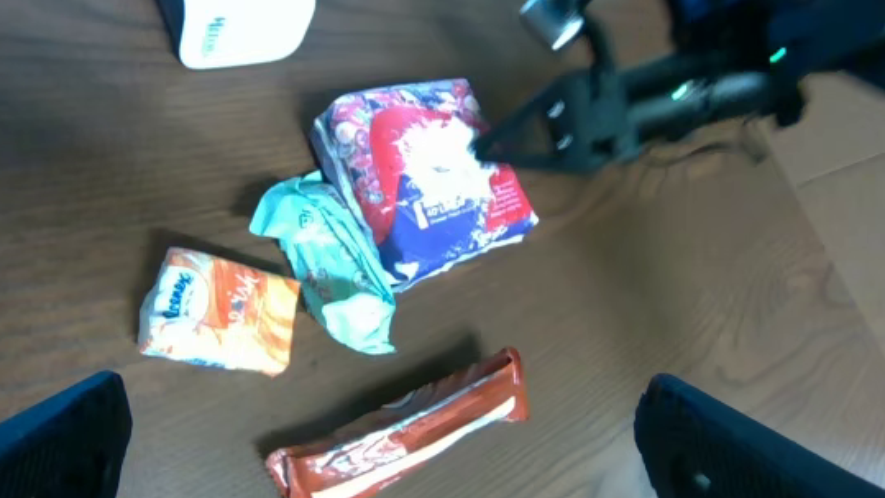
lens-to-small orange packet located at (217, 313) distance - 10.6 inches
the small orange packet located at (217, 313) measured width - 2.1 inches
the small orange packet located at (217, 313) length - 3.0 inches
